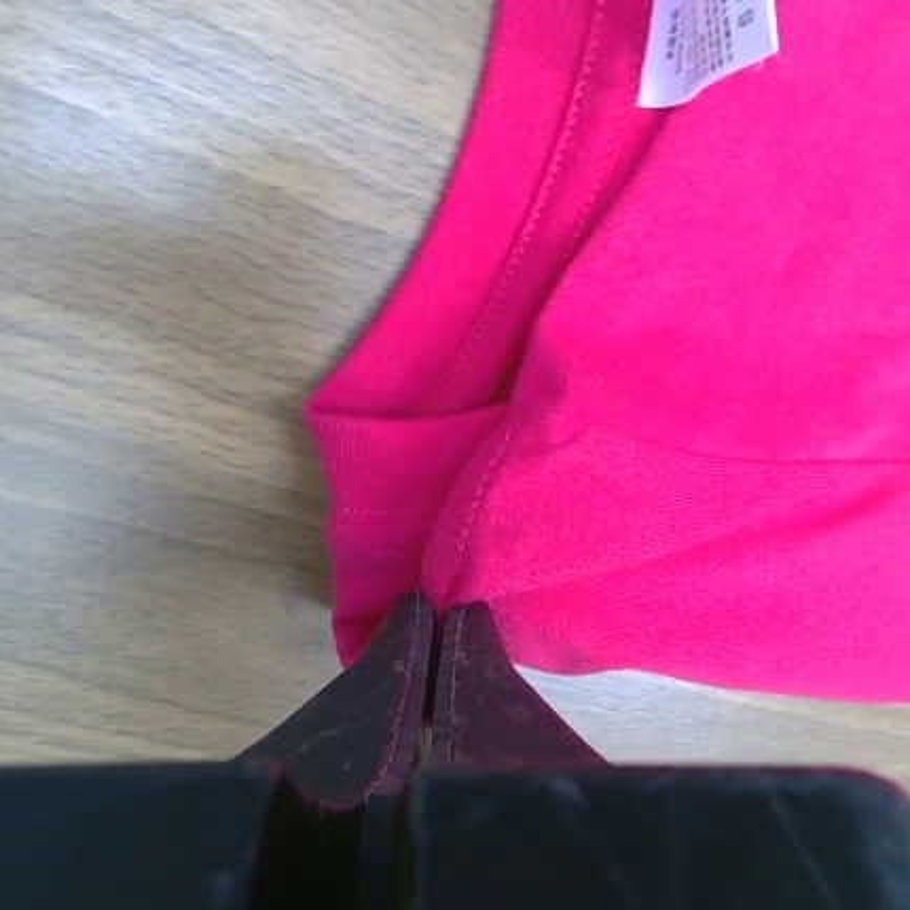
> Which way does the cloth at x=748, y=386 travel if it's shoved inward, toward the photo's middle, left or right?
Options: right | left
left
> If this photo were placed immediately to the right of another photo, would the cloth at x=748, y=386 be closer to the join than to this photo's outer edge?
Options: yes | no
no
